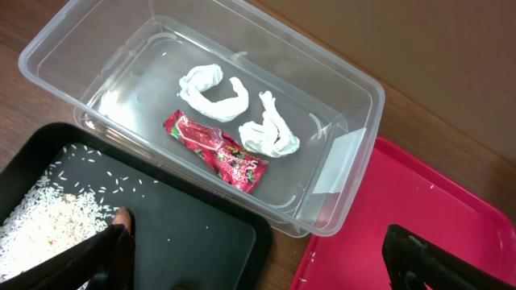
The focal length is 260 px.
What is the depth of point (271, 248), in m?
0.29
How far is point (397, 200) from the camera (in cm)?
37.6
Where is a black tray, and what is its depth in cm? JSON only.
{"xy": [205, 238], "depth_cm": 30.6}
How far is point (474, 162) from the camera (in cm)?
43.2
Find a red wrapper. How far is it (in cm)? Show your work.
Position in the image: (240, 168)
Edge pixels: (169, 118), (258, 180)
Size in pixels = √((258 - 169)² + (180 - 118)²) = 108 px
Actual size ≈ 13.4 cm
Distance from the camera = focal length · actual size / size in pixels = 260 · 13.4 / 108 = 32.3 cm
